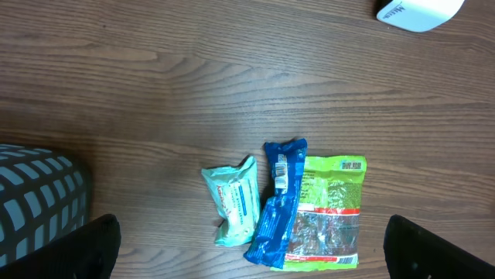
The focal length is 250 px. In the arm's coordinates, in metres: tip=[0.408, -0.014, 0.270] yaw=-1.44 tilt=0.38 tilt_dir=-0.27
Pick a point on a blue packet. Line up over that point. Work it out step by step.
Blue packet: pixel (286, 155)
Where the gripper would land: (218, 142)
Offset right in the image ≈ 0.093 m
Offset up in the image ≈ -0.014 m
Image right, in the arm's axes = (cos(yaw), sin(yaw)) = (cos(-1.44), sin(-1.44)) = (0.130, -0.991)
Image up, in the arm's axes = (-sin(yaw), cos(yaw)) = (0.991, 0.130)
Move = offset right × image right + offset up × image up = 0.093 × (0.130, -0.991) + (-0.014) × (0.991, 0.130) = (-0.002, -0.094) m
New position = tip + move = (0.408, -0.014) + (-0.002, -0.094) = (0.406, -0.108) m
Length of the move = √((-0.002)² + (-0.094)²) = 0.094 m
Lined up before the move (within 0.02 m)? 0.094 ≥ 0.02, so no
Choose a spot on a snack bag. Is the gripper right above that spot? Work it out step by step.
Snack bag: pixel (230, 181)
Where the gripper would land: (218, 142)
Offset right in the image ≈ 0.016 m
Offset up in the image ≈ -0.049 m
Image right, in the arm's axes = (cos(yaw), sin(yaw)) = (cos(-1.44), sin(-1.44)) = (0.130, -0.991)
Image up, in the arm's axes = (-sin(yaw), cos(yaw)) = (0.991, 0.130)
Move = offset right × image right + offset up × image up = 0.016 × (0.130, -0.991) + (-0.049) × (0.991, 0.130) = (-0.046, -0.022) m
New position = tip + move = (0.408, -0.014) + (-0.046, -0.022) = (0.362, -0.036) m
Length of the move = √((-0.046)² + (-0.022)²) = 0.051 m
Lined up (within 0.02 m)? 0.051 ≥ 0.02, so no
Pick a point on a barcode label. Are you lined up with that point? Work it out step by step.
Barcode label: pixel (348, 165)
Where the gripper would land: (218, 142)
Offset right in the image ≈ 0.201 m
Offset up in the image ≈ -0.036 m
Image right, in the arm's axes = (cos(yaw), sin(yaw)) = (cos(-1.44), sin(-1.44)) = (0.130, -0.991)
Image up, in the arm's axes = (-sin(yaw), cos(yaw)) = (0.991, 0.130)
Move = offset right × image right + offset up × image up = 0.201 × (0.130, -0.991) + (-0.036) × (0.991, 0.130) = (-0.010, -0.204) m
New position = tip + move = (0.408, -0.014) + (-0.010, -0.204) = (0.398, -0.218) m
Length of the move = √((-0.010)² + (-0.204)²) = 0.204 m
Lined up (within 0.02 m)? 0.204 ≥ 0.02, so no
